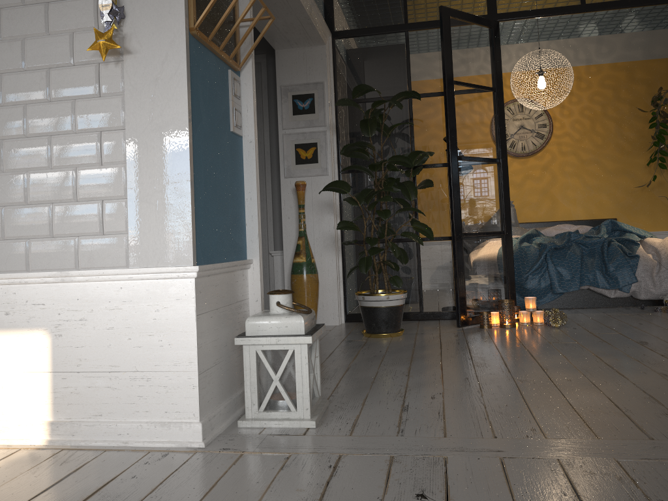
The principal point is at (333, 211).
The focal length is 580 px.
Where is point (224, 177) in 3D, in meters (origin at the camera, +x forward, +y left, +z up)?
(2.28, 0.43, 0.13)

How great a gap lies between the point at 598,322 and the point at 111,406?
11.0ft

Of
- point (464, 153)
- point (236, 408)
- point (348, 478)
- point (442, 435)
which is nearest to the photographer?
point (348, 478)

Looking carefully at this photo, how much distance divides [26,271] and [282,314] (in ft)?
3.00

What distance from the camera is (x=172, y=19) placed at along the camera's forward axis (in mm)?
1971

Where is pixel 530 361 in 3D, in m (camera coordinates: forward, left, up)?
(2.94, -1.00, -0.76)

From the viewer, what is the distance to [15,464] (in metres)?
1.83

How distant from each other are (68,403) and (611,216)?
6.43 meters

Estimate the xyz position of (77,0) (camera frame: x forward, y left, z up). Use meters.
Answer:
(2.04, 0.90, 0.74)

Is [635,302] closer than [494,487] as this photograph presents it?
No

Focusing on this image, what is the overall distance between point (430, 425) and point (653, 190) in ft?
19.4

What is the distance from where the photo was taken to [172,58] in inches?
77.3

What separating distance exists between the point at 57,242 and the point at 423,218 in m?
3.06

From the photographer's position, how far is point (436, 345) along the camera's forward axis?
3.50 m

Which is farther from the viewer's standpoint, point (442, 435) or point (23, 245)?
point (23, 245)

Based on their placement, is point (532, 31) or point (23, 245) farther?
point (532, 31)

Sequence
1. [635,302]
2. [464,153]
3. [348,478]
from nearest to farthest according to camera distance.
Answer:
[348,478] < [464,153] < [635,302]

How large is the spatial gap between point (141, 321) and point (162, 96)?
77cm

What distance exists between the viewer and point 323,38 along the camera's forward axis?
453 cm

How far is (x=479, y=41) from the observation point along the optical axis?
4390 mm

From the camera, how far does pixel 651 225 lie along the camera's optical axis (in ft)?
22.1

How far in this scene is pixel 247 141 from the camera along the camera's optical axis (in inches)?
99.1

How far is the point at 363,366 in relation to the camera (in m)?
3.01
